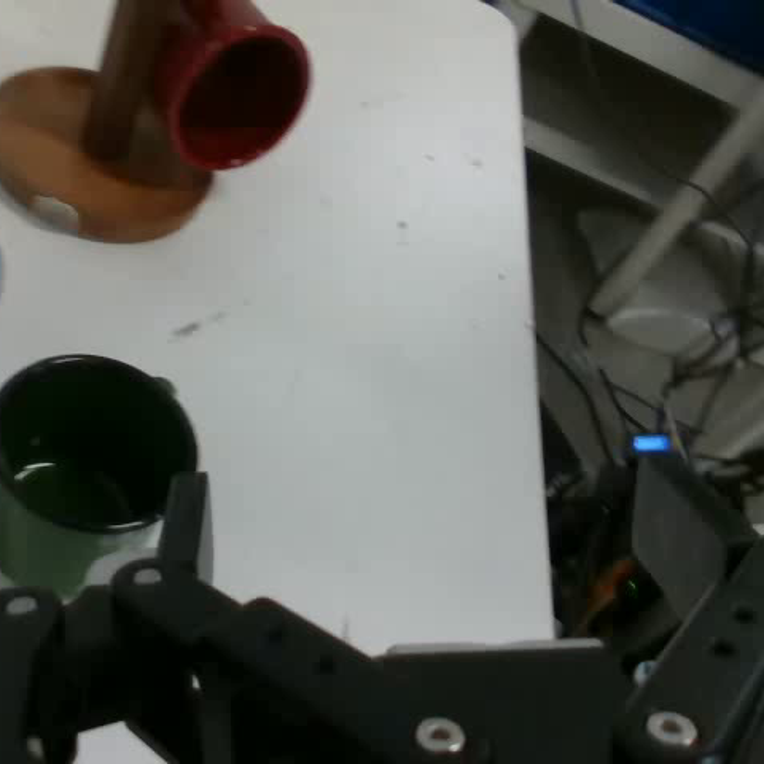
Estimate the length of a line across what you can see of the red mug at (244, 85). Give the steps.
Real span ≈ 9.4 cm
Edge pixels: (155, 85), (307, 85)
Span in the image = 307 - 155 = 152 px
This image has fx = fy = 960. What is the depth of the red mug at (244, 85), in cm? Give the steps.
Distance = focal length · real span / span in the image = 960 · 9.4 / 152 = 59.4 cm
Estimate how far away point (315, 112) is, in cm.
77.0
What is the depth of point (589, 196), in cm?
170.4
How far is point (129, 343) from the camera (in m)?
0.555
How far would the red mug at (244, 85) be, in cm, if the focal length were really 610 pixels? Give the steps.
Distance = focal length · real span / span in the image = 610 · 9.4 / 152 = 37.7 cm
